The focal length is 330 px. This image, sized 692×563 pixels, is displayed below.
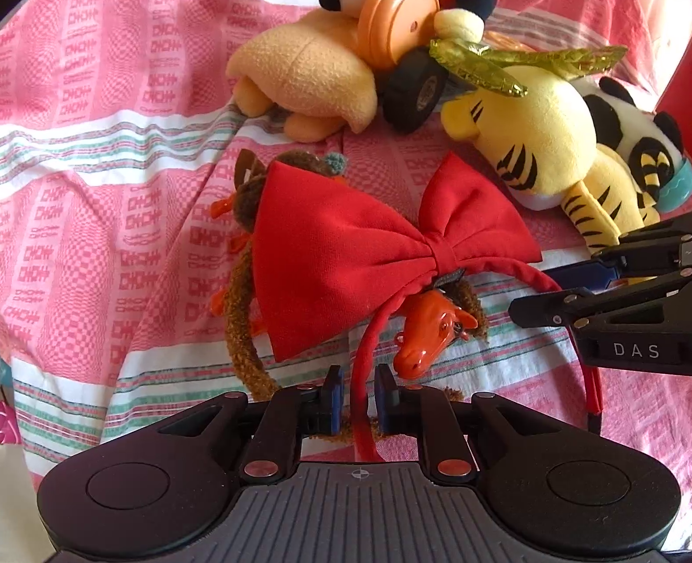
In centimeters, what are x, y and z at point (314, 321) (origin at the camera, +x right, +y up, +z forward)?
(-1.3, -1.6, 13.1)

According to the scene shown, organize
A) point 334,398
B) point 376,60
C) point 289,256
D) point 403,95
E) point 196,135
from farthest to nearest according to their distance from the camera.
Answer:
1. point 196,135
2. point 403,95
3. point 376,60
4. point 289,256
5. point 334,398

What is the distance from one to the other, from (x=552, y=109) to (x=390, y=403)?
191 mm

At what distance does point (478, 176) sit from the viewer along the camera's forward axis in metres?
0.178

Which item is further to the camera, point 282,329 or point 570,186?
point 570,186

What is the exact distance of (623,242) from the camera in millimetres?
142

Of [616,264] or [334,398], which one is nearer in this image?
[334,398]

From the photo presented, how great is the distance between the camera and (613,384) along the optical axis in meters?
0.157

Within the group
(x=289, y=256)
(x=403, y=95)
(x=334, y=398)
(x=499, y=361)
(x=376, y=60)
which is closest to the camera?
(x=334, y=398)

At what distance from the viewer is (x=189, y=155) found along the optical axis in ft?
0.820

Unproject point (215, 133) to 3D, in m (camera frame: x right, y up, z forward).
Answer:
(-0.115, 0.130, 0.252)

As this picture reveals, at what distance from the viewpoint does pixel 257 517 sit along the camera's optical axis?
0.146 ft

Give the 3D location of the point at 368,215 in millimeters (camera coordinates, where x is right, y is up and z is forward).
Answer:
(10, 29, 144)

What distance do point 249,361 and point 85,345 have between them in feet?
0.471

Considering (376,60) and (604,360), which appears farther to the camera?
(376,60)

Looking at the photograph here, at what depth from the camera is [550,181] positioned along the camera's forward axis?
0.172 meters

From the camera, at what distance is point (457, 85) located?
0.275 meters

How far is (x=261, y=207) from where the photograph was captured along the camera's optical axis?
0.139 meters

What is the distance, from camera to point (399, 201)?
22.8 centimetres

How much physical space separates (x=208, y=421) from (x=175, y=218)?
7.32 inches

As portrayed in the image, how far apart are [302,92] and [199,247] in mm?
131

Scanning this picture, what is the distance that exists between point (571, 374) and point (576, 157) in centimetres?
13.8
